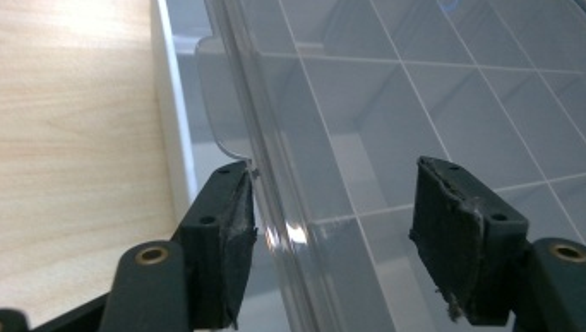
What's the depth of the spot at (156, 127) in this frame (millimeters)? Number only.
198
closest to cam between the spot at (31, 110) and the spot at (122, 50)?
spot at (31, 110)
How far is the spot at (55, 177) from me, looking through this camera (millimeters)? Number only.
170
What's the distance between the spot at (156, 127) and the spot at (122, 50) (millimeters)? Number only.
55
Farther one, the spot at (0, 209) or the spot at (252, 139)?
spot at (0, 209)
